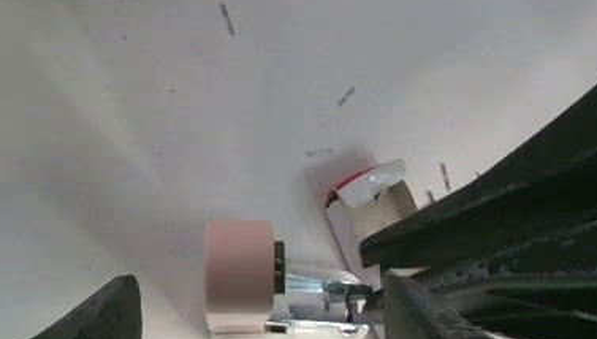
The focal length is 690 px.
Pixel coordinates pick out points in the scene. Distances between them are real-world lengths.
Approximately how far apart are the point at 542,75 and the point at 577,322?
21.9 centimetres

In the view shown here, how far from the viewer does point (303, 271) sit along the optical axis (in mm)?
240

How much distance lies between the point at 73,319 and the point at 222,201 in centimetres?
11.7

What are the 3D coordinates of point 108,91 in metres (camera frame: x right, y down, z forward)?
(-0.060, -0.025, 0.216)

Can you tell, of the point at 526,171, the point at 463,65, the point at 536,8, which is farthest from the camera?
the point at 536,8

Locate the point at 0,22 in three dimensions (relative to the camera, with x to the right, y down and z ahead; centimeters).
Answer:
(-8.8, -4.3, 20.1)

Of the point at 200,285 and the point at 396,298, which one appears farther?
the point at 200,285

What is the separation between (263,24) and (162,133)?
0.066 metres

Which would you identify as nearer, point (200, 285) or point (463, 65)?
point (200, 285)

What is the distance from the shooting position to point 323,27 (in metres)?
0.281

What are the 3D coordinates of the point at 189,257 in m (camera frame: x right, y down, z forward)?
(-0.035, 0.028, 0.216)

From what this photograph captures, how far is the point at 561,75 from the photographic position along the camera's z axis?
0.379m

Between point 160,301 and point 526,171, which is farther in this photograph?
point 160,301

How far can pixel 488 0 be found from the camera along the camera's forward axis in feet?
1.172

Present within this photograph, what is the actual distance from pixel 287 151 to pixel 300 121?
0.57 inches

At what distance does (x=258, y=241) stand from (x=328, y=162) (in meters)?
0.109

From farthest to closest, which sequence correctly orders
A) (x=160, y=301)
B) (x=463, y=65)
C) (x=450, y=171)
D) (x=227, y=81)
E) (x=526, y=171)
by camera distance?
(x=463, y=65) > (x=450, y=171) > (x=227, y=81) > (x=160, y=301) > (x=526, y=171)

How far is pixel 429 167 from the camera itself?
295 millimetres

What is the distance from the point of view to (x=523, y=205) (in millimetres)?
162

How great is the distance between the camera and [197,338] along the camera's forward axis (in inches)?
8.24

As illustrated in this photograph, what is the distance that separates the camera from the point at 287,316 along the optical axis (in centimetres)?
20.7

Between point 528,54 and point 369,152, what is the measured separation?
0.138 m

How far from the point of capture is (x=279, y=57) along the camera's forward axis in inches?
10.34
